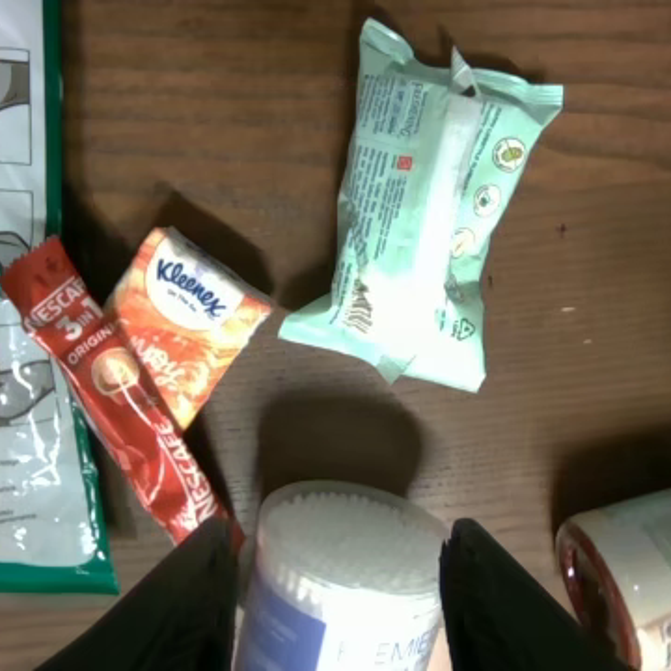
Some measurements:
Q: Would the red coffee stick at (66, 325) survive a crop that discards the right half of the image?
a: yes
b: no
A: a
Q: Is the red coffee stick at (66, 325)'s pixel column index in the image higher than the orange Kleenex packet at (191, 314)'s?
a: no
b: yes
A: a
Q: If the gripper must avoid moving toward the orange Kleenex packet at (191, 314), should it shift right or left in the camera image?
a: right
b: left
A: a
